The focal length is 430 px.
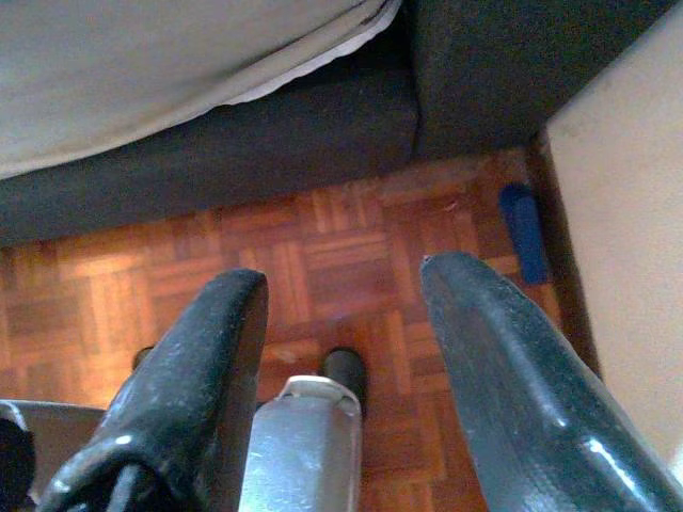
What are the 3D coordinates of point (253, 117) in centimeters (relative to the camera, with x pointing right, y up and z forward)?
(-9.0, 13.7, 43.8)

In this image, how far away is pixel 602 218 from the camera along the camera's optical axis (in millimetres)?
510

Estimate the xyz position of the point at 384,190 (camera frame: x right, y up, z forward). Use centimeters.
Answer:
(6.9, 9.6, 67.4)

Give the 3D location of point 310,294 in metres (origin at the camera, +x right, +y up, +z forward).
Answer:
(-0.049, -0.069, 0.673)

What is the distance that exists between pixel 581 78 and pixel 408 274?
0.35 m

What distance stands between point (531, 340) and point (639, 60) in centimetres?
42.7

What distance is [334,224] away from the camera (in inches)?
26.54

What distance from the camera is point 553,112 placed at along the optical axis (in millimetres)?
530

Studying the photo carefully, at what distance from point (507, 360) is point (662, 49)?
0.41 metres

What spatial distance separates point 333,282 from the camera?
0.67 metres

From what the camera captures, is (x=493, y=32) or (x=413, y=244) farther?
(x=413, y=244)

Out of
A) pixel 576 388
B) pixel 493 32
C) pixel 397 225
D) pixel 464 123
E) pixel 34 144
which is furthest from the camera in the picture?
pixel 397 225

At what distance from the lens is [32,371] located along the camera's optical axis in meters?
0.70

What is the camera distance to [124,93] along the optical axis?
1.164ft

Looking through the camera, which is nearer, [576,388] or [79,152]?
[576,388]

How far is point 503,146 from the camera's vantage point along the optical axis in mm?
631

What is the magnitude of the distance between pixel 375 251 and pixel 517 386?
0.61 meters

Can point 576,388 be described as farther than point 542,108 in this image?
No

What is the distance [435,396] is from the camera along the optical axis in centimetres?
65.1

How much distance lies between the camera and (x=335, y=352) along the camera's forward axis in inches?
25.46

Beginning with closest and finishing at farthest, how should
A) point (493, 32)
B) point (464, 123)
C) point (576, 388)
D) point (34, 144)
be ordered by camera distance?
point (576, 388), point (493, 32), point (34, 144), point (464, 123)

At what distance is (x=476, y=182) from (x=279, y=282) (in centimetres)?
34.9

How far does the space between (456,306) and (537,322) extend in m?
0.02
